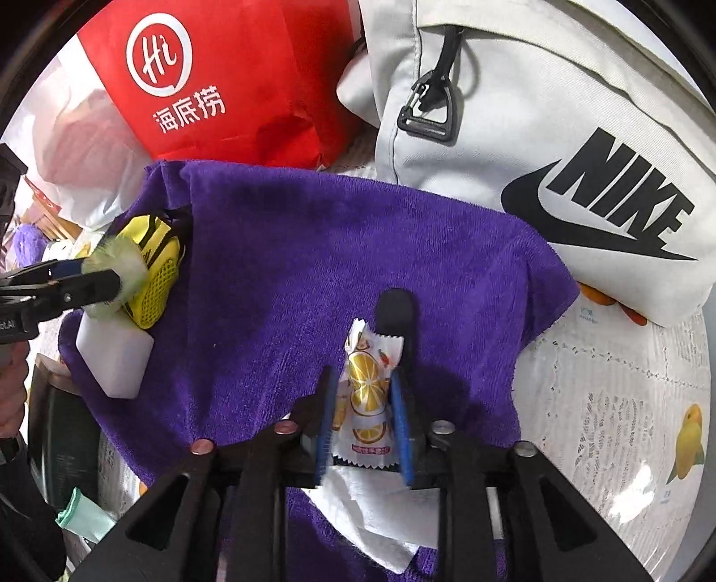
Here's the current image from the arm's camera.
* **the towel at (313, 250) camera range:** 0.17 m
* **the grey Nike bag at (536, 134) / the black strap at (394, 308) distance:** 0.12 m
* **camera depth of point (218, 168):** 0.18 m
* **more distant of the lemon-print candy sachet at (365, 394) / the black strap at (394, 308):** the black strap
